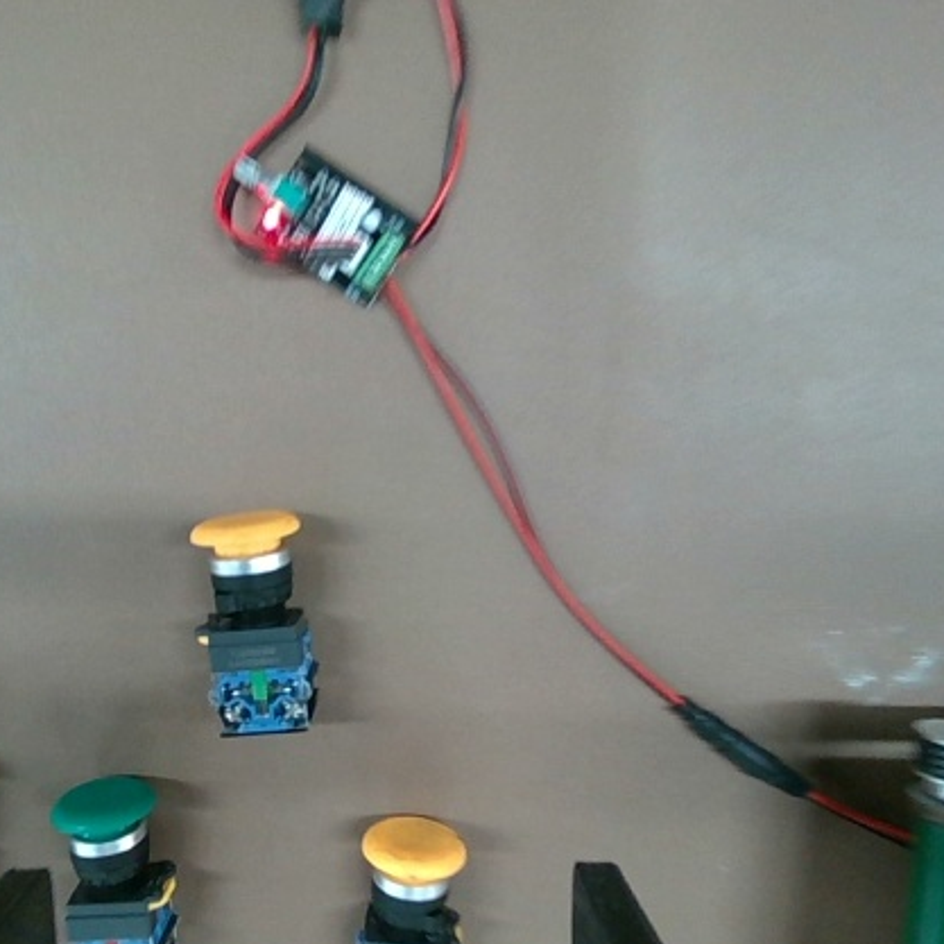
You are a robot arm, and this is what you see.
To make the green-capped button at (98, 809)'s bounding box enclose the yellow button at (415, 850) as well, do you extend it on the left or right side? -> right
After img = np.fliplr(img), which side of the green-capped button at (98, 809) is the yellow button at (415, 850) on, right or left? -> left
